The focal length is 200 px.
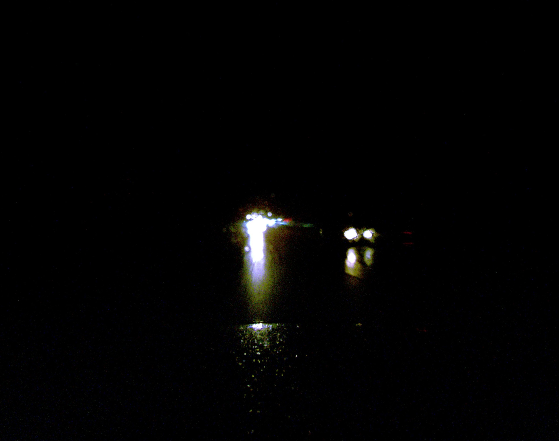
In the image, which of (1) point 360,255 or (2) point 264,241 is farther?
(2) point 264,241

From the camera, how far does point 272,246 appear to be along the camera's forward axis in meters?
12.9

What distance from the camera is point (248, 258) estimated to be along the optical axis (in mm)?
8863

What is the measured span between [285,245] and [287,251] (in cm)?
210

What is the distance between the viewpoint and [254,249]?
11.5 m

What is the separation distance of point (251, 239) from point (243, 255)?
782 centimetres

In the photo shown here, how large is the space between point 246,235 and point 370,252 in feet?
46.0

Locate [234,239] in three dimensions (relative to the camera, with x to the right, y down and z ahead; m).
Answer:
(-3.89, 1.46, 16.75)

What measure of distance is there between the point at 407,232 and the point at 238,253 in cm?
1465

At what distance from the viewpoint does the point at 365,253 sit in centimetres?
980

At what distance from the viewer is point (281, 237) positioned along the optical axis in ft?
59.6

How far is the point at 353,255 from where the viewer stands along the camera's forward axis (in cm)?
918

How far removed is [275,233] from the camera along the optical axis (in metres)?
23.5

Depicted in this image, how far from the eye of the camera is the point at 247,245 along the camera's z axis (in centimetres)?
1350

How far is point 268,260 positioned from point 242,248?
4361 mm

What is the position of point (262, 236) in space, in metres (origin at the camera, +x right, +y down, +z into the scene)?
(-1.81, 1.35, 19.63)

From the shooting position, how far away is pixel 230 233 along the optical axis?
2248 centimetres

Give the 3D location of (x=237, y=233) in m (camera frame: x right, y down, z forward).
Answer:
(-5.05, 1.22, 22.76)

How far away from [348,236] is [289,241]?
4407mm
